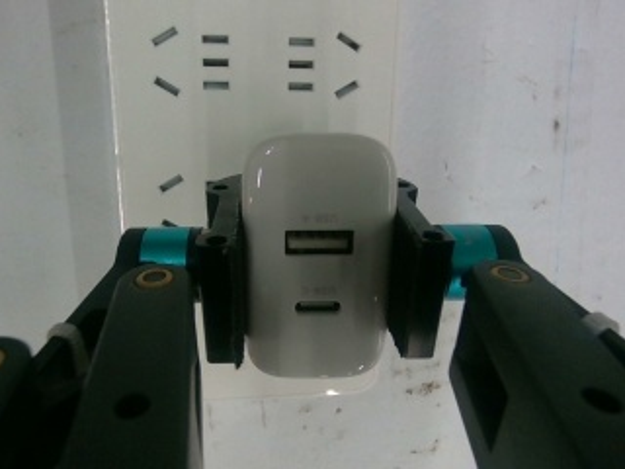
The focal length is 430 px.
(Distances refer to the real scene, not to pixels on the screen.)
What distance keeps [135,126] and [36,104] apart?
0.164 feet

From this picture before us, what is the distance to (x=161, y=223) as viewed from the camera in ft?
0.42

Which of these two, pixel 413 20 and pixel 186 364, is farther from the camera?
pixel 413 20

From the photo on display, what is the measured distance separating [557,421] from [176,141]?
0.11 meters

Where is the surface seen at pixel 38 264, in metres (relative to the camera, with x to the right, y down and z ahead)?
(-0.104, 0.012, 0.151)

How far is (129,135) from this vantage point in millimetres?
121

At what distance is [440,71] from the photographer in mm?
167

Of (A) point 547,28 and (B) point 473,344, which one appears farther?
(A) point 547,28

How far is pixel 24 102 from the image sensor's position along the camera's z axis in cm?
13.8

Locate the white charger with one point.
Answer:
(319, 260)

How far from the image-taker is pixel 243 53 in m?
0.12

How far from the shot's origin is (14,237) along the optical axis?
5.81 inches

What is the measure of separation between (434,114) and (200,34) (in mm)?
95

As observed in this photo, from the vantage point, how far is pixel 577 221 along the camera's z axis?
0.640 ft

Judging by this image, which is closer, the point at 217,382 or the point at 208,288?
the point at 208,288

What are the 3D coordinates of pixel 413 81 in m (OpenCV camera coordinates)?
(0.038, -0.059, 0.166)

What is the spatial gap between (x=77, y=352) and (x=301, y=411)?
144 mm

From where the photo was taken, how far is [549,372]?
54 mm
